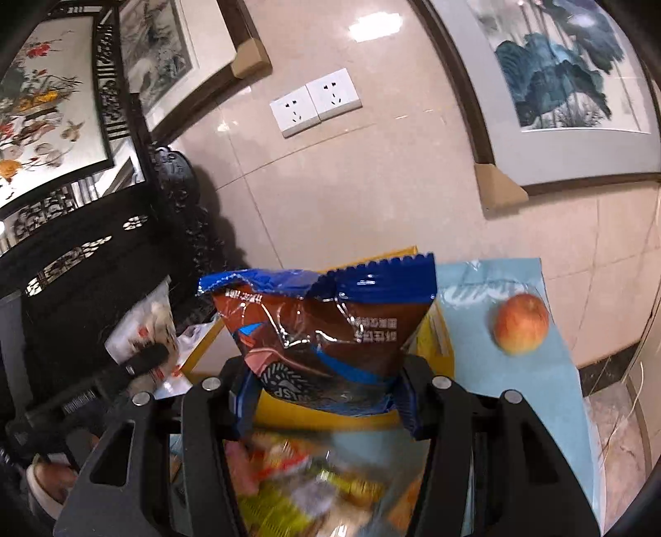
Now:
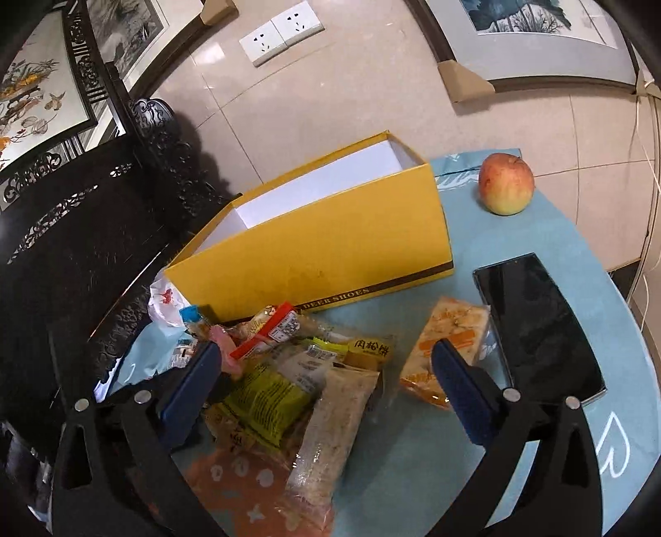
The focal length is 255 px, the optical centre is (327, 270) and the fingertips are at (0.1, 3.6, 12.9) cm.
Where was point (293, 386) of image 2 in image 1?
[302, 513]
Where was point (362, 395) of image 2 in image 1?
[357, 527]
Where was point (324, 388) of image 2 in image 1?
[328, 519]
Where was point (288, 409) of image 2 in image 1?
[297, 529]
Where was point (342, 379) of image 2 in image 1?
[342, 513]
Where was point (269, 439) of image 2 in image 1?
out of view
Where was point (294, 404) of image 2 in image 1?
[302, 527]
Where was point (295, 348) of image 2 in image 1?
[304, 477]
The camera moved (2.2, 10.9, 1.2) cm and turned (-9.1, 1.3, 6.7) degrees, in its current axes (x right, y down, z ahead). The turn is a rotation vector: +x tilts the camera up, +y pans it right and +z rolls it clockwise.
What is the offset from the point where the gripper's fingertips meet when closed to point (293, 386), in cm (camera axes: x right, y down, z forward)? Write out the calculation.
In image 1: (302, 513)
Lens distortion: too large to triangulate
Depth ≈ 16.8 cm
Right of the camera ≈ -2.4 cm
Down from the camera ≈ 8.3 cm
From the fingertips = (right, down, depth) − fingertips = (-2.4, 8.3, 16.8) − (0.1, 3.6, 12.9) = (-2.5, 4.7, 3.9) cm
Would the fingertips close on that exact spot? no
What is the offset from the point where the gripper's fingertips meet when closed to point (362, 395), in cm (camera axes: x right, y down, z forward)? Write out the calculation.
In image 1: (357, 527)
Lens distortion: too large to triangulate
Depth ≈ 14.8 cm
Right of the camera ≈ 2.2 cm
Down from the camera ≈ 8.0 cm
From the fingertips = (right, down, depth) − fingertips = (2.2, 8.0, 14.8) − (0.1, 3.6, 12.9) = (2.1, 4.4, 1.9) cm
Would the fingertips close on that exact spot? no
